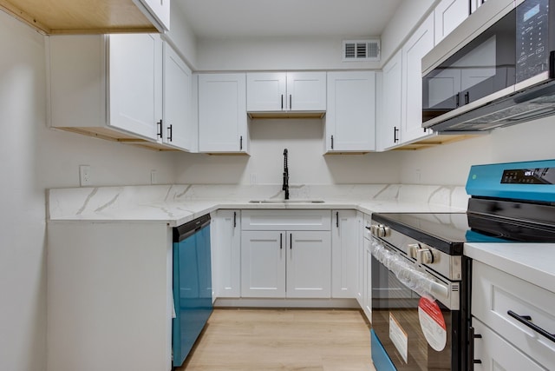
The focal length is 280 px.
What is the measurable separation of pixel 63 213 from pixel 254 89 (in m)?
1.79

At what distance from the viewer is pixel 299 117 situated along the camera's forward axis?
2908 millimetres

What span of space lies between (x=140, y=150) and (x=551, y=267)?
94.2 inches

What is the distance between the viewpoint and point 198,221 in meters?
1.80

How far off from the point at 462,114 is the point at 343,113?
55.7 inches

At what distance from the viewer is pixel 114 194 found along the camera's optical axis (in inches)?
73.9

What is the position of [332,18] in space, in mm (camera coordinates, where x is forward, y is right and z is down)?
(2330, 457, -1382)

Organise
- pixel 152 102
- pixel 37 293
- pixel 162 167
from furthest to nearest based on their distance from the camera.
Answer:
1. pixel 162 167
2. pixel 152 102
3. pixel 37 293

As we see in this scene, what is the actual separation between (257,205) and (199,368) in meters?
1.19

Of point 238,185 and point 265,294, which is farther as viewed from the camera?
point 238,185

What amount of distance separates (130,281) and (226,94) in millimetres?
1819

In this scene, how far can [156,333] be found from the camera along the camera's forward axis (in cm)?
142

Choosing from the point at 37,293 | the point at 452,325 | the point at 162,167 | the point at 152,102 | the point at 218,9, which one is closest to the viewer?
the point at 452,325

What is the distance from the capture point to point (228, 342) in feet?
6.24

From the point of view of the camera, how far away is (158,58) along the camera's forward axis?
6.22 ft

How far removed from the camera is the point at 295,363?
1.68m

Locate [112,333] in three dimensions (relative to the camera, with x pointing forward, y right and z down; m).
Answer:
(1.41, -0.83, 0.74)

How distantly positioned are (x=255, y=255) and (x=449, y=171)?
163cm

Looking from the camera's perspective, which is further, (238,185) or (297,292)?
(238,185)

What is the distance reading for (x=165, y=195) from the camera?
2.66 metres

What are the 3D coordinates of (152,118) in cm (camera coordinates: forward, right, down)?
(182, -81, -43)

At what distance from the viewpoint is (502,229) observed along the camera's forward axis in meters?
1.08

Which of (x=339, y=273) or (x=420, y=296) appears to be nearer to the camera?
(x=420, y=296)
